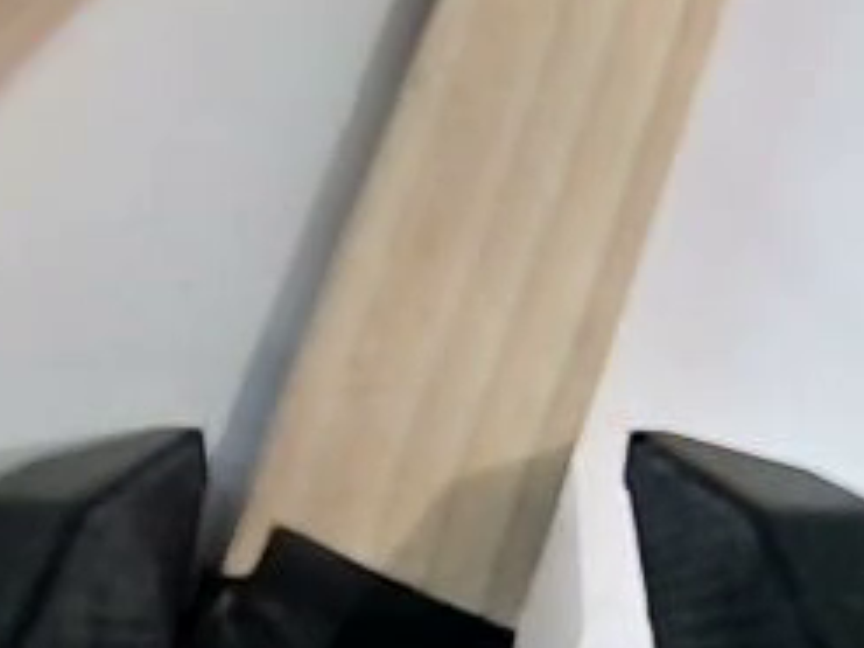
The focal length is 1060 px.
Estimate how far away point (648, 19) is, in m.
0.11
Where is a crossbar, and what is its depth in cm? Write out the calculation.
Pixel: (610, 64)
Edge pixels: (402, 101), (658, 185)
Size in pixels = sqrt((658 - 402)^2 + (185 - 101)^2) = 269 px
Actual size ≈ 2.6 cm
Depth = focal length * actual size / size in pixels = 1060 * 2.6 / 269 = 10.2 cm
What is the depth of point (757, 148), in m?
0.11
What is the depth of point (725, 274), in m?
0.11
